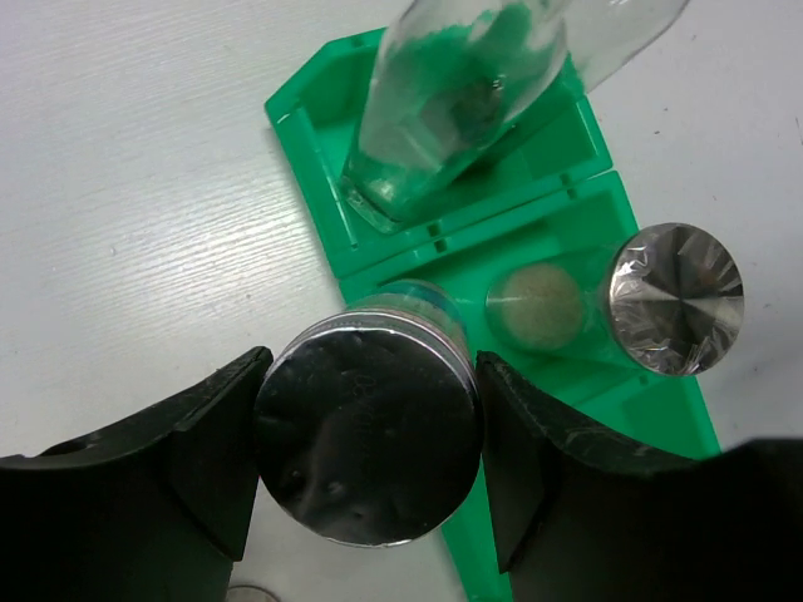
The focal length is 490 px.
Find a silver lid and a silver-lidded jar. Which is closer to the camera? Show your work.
Silver lid: at (675, 295), depth ~ 21.5 cm
Silver-lidded jar: at (369, 414), depth ~ 11.2 cm
Depths: 11.2 < 21.5
Closer to the camera: silver-lidded jar
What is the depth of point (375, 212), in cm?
32.0
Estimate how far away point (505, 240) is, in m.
0.357
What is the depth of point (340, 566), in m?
0.336
